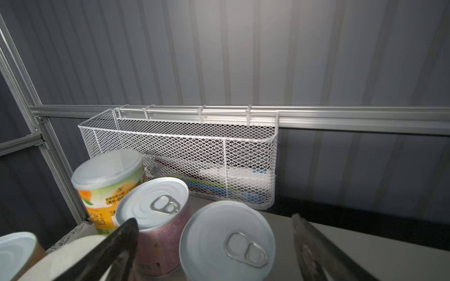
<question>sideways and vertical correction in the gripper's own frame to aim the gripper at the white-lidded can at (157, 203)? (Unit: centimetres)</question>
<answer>6.2 cm to the left, then 4.8 cm down</answer>
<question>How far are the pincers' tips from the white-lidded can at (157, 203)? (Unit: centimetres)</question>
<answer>About 9.8 cm</answer>
